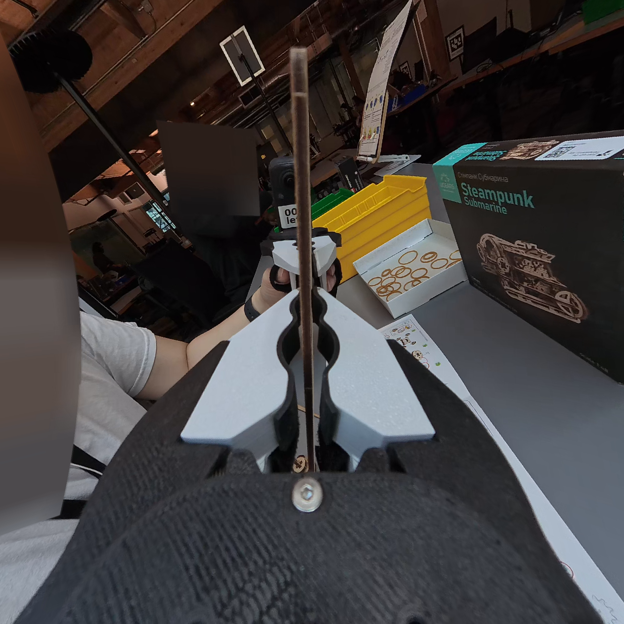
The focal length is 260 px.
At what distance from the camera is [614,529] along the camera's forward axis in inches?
6.04

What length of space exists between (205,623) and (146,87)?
585.1 centimetres

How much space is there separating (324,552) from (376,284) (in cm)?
46.9

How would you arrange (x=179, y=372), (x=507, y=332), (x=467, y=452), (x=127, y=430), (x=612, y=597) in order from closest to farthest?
(x=467, y=452)
(x=612, y=597)
(x=507, y=332)
(x=127, y=430)
(x=179, y=372)

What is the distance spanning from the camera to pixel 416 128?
151.58 inches

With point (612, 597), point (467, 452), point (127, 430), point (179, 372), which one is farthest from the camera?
point (179, 372)

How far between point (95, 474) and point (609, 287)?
0.487 metres

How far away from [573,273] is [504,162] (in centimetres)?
9.5

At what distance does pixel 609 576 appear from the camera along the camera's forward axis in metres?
0.143

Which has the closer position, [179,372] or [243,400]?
[243,400]

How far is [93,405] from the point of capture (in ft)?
1.057

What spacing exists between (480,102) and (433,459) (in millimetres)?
4960

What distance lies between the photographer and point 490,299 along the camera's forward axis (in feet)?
1.066

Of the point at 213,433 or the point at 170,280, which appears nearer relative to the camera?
the point at 213,433

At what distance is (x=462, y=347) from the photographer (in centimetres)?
29.7

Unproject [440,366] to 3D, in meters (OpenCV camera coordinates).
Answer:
(0.135, 0.057, 0.274)

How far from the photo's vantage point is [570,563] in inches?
5.98

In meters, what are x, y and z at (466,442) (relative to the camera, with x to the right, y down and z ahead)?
(0.037, 0.031, 0.063)

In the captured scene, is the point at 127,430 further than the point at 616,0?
No

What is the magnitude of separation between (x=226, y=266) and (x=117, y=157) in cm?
509.3

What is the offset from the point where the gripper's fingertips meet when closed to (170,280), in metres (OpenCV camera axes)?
(-0.720, -0.145, 1.182)

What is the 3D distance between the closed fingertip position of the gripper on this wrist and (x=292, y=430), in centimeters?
21.5

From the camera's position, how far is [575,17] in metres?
1.599

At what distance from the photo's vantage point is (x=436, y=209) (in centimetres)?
60.3

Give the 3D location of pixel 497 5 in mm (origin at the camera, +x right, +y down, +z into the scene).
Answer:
(2279, -3771, 3223)

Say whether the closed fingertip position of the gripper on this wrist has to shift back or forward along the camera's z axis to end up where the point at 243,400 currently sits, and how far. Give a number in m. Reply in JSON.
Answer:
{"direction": "back", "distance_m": 0.080}

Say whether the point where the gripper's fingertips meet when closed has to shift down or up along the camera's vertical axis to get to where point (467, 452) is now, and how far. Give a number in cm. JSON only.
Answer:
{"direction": "down", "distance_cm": 4.6}
